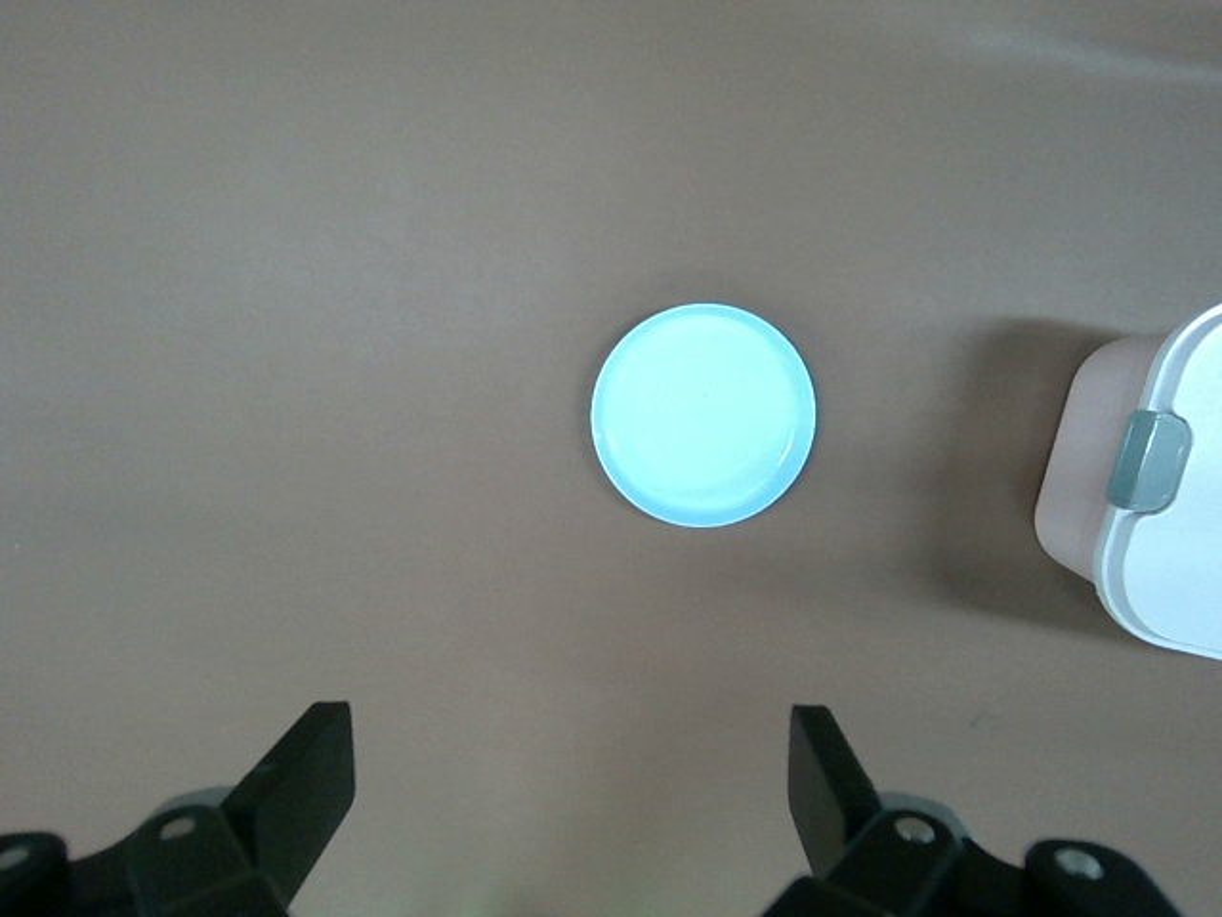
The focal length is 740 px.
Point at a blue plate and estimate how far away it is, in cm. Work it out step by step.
Position in the image: (701, 411)
Edges: (592, 415), (816, 415)
Apparent size = 816 - 592 = 224 px
Real size ≈ 18.5 cm
Depth = focal length · real size / apparent size = 740 · 18.5 / 224 = 61.1 cm
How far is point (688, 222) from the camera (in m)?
0.610
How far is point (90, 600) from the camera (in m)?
0.666
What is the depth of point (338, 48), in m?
0.597
